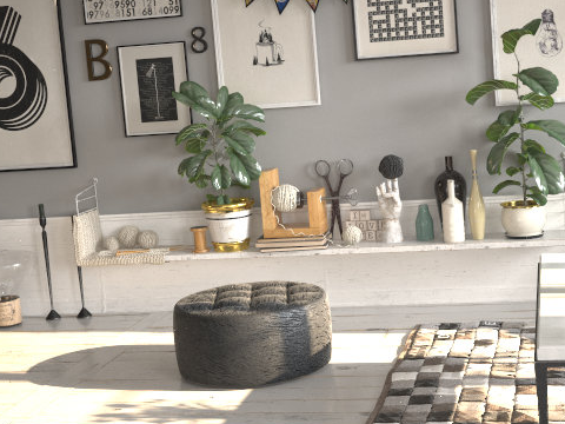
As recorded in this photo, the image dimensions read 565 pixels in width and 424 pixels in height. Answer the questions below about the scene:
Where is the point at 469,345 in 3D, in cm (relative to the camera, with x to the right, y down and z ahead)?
(89, 64, 492)

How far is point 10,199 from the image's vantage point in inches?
253

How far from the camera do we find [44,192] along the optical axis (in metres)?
6.38

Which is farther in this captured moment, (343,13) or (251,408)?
(343,13)

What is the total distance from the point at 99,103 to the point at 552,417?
3445 millimetres

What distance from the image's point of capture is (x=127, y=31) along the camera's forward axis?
609cm

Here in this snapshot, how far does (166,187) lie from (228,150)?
0.59m

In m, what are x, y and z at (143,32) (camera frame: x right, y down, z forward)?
(-0.80, -1.04, 6.07)

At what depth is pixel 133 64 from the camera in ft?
20.0

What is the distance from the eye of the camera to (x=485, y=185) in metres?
5.71

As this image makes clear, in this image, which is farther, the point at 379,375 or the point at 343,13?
the point at 343,13

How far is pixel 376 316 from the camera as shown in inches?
225

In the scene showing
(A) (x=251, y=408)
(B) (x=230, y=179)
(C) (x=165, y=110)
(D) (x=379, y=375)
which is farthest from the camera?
(C) (x=165, y=110)

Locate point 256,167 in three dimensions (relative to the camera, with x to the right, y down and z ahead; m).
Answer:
(-0.14, -0.24, 5.70)

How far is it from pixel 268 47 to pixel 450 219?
142 cm

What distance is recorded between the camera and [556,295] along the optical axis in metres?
3.68

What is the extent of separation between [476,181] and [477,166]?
226mm

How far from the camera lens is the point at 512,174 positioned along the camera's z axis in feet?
18.4

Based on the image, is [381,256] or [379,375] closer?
[379,375]

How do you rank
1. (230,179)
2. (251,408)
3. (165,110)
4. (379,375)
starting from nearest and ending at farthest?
(251,408) → (379,375) → (230,179) → (165,110)

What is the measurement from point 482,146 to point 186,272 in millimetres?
1892

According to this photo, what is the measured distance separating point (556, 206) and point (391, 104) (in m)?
1.07

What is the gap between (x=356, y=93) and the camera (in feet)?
19.1
